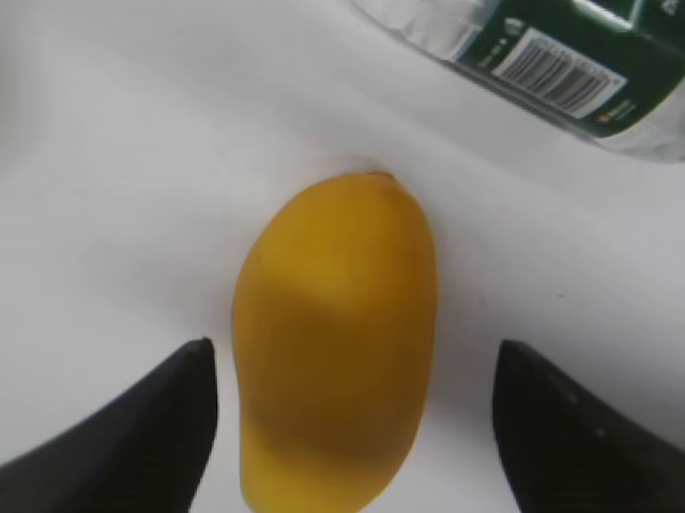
<question>What's the straight-line gap from fingertip to the mango located at x=338, y=342 (centimeters)?</question>
<answer>2.8</answer>
